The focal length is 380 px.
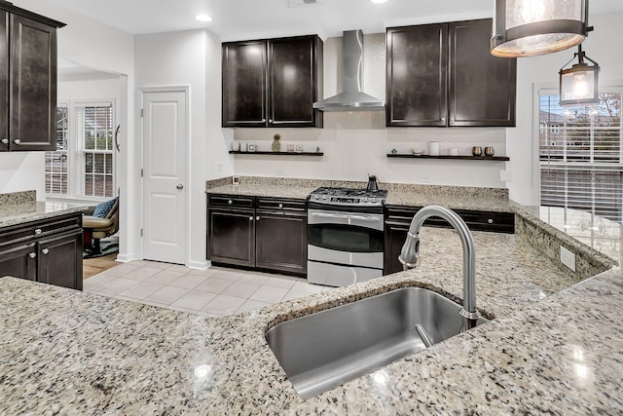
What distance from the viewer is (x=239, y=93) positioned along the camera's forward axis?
464cm

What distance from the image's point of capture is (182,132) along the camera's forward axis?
4520 millimetres

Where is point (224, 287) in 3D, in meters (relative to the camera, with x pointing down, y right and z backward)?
(0.84, -0.92, -3.99)

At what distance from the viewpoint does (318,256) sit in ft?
13.4

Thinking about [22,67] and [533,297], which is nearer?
[533,297]

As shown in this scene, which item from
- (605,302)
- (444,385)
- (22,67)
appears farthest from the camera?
(22,67)

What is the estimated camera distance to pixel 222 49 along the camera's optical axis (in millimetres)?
4688

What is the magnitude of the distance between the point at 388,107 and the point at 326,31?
1.18 metres

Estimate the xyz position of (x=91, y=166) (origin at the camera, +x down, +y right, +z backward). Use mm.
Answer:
(-732, -3840, -6637)

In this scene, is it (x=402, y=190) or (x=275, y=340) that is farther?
(x=402, y=190)

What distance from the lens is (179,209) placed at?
4629mm

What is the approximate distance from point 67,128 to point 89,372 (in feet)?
23.6

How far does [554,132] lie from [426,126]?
1322 millimetres

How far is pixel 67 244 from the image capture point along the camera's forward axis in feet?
10.5

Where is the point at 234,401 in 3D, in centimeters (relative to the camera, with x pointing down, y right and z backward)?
(36, -14, -70)

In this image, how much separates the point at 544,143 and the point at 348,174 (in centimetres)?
213

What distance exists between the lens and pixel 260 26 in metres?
4.23

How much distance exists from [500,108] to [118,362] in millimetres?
3983

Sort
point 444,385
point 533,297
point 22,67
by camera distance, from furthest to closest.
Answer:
1. point 22,67
2. point 533,297
3. point 444,385

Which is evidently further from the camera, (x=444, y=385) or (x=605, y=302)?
(x=605, y=302)

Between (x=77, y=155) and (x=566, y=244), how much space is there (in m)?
7.32

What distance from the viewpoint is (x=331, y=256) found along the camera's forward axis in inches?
159

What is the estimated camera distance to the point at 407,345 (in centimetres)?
141
